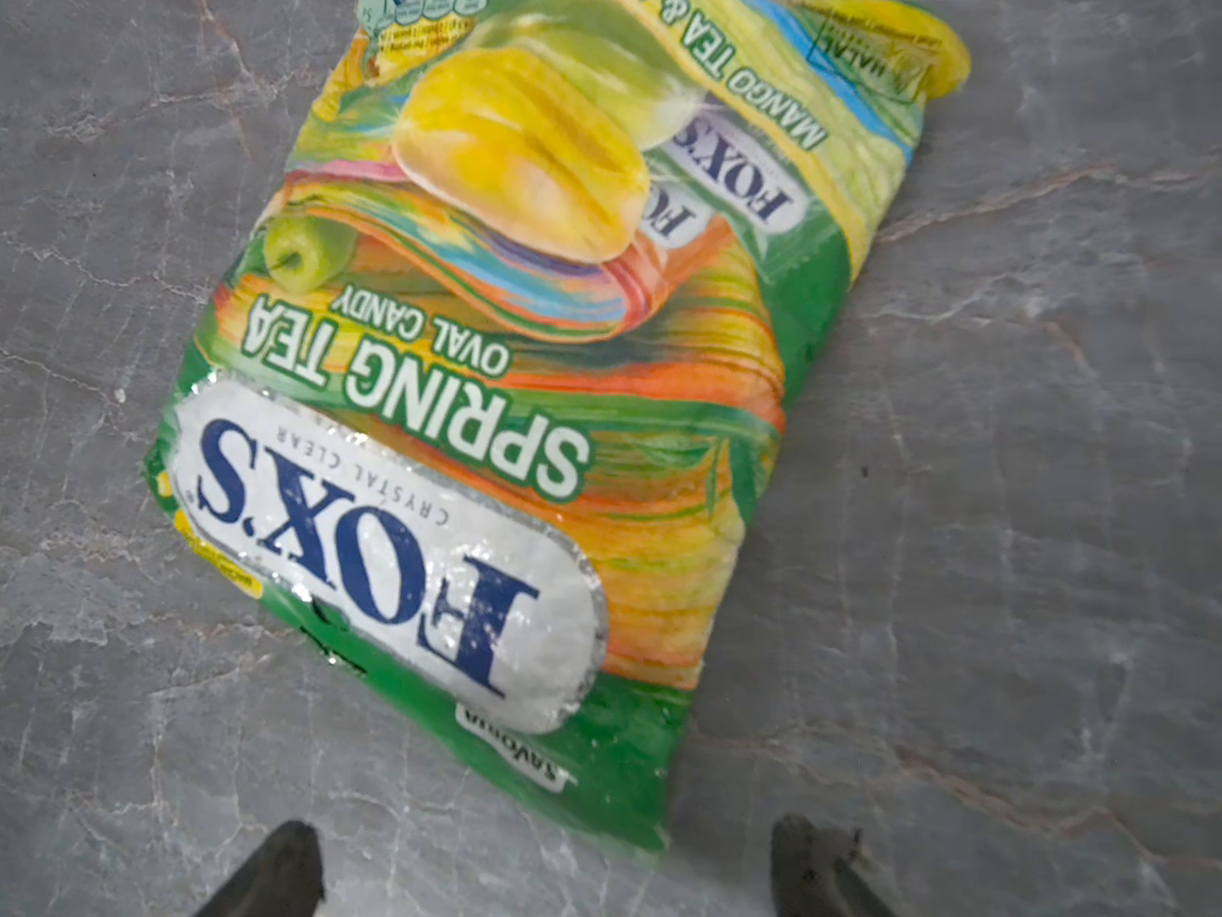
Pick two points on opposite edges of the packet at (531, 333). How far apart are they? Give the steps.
Real size ≈ 10.7 cm
Opposite edges: (258, 226), (781, 431)
Apparent size = √((781 − 258)² + (431 − 226)²) = 562 px
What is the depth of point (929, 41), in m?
0.115
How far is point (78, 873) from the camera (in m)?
0.156
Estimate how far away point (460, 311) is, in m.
0.107
